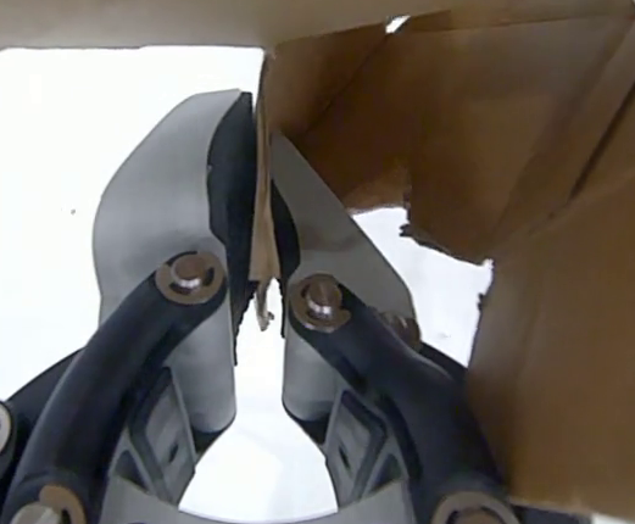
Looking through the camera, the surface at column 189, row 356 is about 0.09 meters away.
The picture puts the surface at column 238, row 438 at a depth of 0.31 meters.
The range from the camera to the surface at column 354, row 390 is 0.08 meters.
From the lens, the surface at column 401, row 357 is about 0.09 meters away.
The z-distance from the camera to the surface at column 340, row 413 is 0.09 meters.
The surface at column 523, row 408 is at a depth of 0.08 meters.
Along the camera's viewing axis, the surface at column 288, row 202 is 0.11 meters out.
